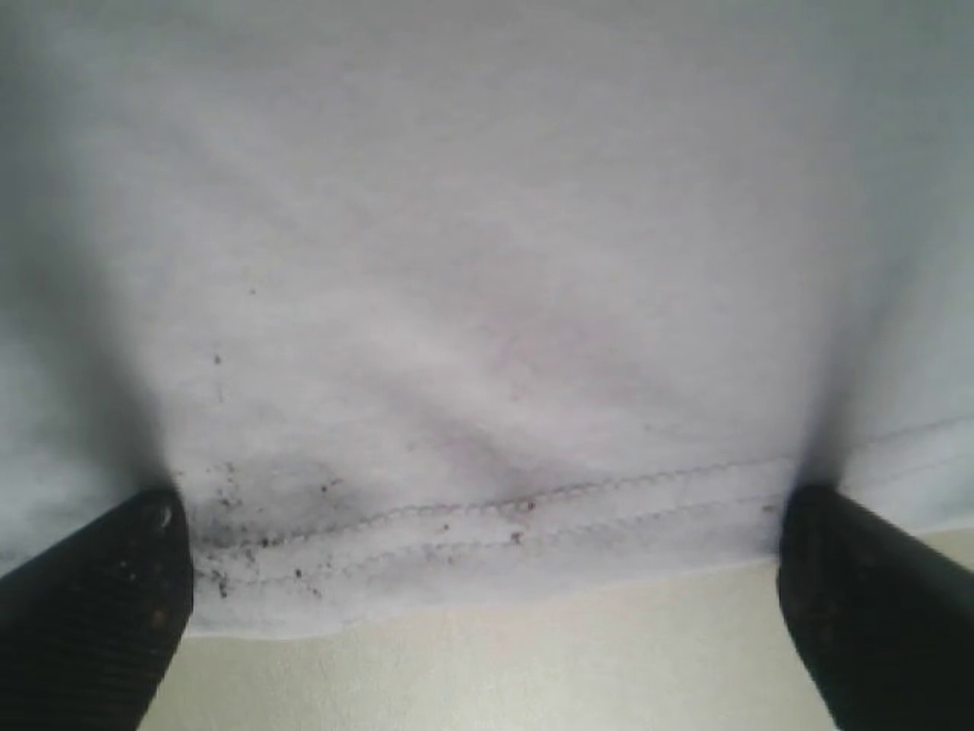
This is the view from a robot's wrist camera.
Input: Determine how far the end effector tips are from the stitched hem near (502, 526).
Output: 0.3 cm
